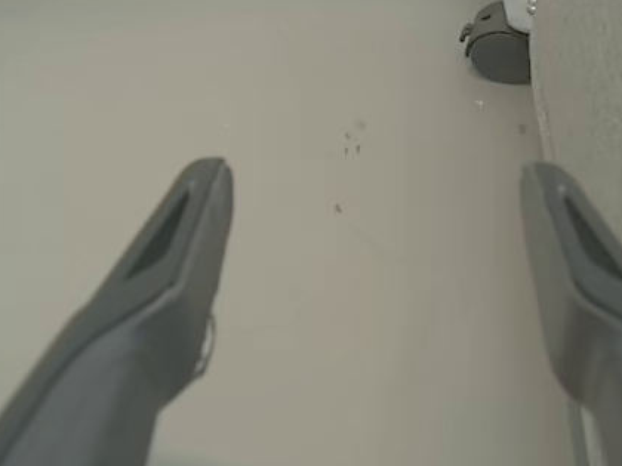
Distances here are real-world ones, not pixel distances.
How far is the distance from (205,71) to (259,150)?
0.110 metres

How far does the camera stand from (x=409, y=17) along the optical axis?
641 mm

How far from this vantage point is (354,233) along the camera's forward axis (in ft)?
1.709

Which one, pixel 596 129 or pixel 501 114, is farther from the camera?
pixel 501 114

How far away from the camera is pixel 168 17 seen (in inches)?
26.91

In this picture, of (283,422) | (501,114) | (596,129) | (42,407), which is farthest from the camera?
(501,114)

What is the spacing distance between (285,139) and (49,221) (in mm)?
192

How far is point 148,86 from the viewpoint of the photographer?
0.633m

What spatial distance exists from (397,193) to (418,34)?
0.176 metres

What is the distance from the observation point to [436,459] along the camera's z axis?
1.399 feet

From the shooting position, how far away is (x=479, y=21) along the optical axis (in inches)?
21.91

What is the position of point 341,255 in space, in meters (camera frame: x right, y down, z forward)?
(0.023, 0.015, 0.513)

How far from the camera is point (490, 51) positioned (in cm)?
55.5

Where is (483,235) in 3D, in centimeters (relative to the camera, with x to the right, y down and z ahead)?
(12.3, 0.1, 50.4)

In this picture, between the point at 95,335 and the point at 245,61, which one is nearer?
the point at 95,335

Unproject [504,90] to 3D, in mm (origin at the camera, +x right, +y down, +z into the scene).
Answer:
(159, -117, 573)

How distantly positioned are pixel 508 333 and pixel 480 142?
0.161m

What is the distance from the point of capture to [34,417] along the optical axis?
73 millimetres

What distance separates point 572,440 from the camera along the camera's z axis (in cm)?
41.8

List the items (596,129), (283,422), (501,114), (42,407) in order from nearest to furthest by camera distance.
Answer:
(42,407) → (596,129) → (283,422) → (501,114)

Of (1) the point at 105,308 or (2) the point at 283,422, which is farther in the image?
(2) the point at 283,422

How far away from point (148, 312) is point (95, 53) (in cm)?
63.4

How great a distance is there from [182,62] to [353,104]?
0.167 m
